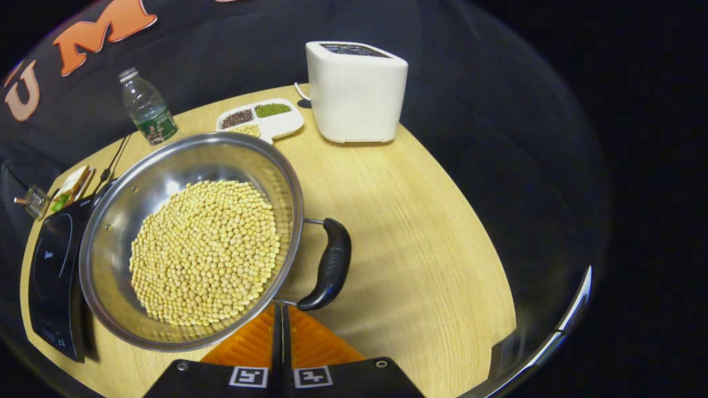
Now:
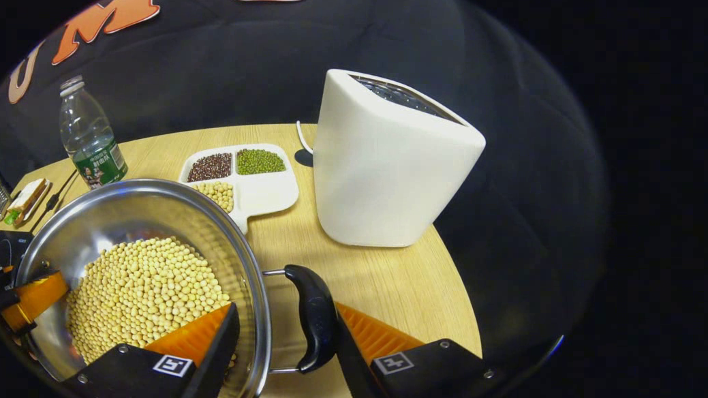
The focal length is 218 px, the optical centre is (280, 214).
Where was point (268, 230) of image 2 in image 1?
[288, 145]
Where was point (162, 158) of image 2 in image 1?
[196, 122]
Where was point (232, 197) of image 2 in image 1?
[258, 130]
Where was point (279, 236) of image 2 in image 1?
[295, 147]
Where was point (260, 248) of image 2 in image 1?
[285, 155]
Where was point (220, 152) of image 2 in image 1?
[241, 109]
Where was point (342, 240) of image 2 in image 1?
[339, 140]
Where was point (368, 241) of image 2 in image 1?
[357, 139]
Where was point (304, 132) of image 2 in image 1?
[302, 89]
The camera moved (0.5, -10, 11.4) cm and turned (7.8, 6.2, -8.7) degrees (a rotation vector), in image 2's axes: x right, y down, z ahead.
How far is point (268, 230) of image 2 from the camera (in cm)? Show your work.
Match in image 1: (288, 145)
Lens distortion: too large to triangulate
Estimated depth ≈ 24.0 cm
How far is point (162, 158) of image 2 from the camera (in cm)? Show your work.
Match in image 1: (196, 122)
Lens distortion: too large to triangulate
Estimated depth ≈ 36.2 cm
